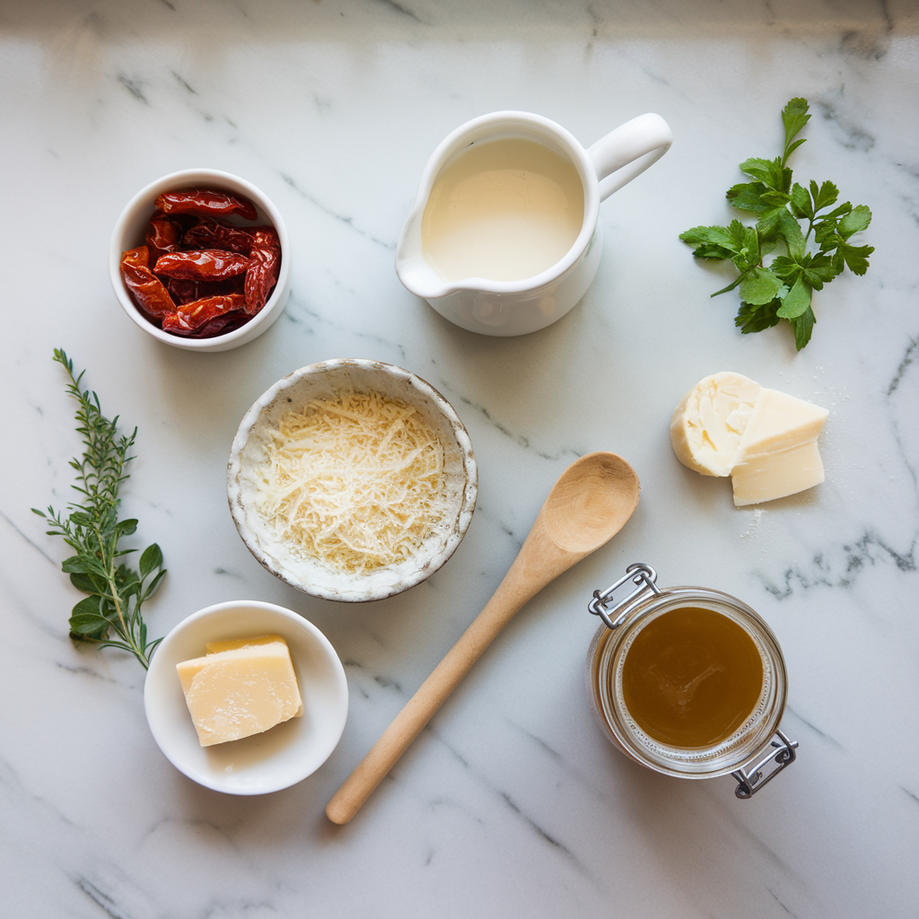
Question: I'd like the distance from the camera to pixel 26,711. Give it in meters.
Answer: 0.552 m

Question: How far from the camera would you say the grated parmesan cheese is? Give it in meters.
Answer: 0.517 m

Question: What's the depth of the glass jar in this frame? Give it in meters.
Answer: 0.497 m

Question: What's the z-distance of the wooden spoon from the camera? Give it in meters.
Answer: 0.531 m

